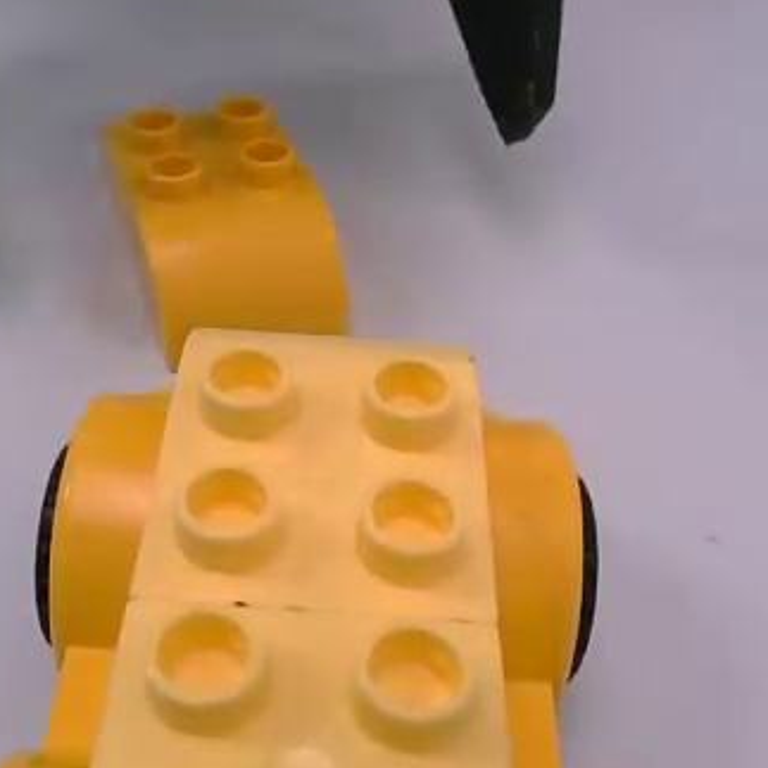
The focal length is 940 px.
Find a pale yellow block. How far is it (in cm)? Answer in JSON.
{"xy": [322, 460], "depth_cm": 8.7}
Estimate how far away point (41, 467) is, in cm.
14.0
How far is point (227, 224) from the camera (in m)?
0.151
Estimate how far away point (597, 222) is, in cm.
17.9
